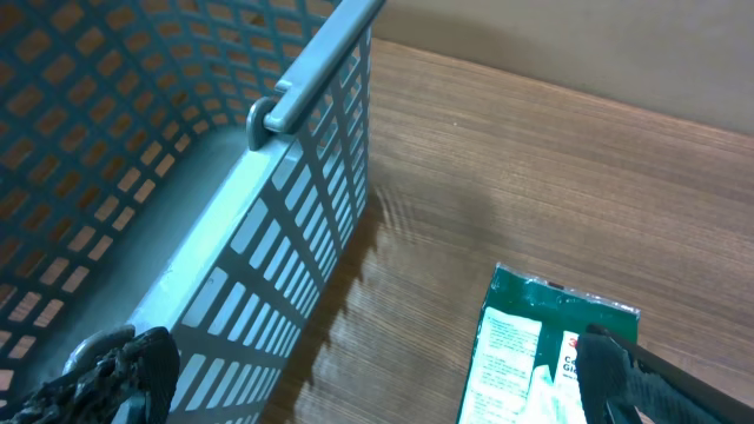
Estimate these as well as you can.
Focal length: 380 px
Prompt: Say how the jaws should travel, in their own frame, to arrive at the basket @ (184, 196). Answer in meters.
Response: Go 0.223 m to the left, 0.102 m down and 0.328 m forward.

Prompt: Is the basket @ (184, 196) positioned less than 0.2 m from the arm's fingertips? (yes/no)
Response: No.

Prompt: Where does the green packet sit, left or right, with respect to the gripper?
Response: Easy: right.

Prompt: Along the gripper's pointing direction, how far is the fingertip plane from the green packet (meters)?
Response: Close to 0.210 m.

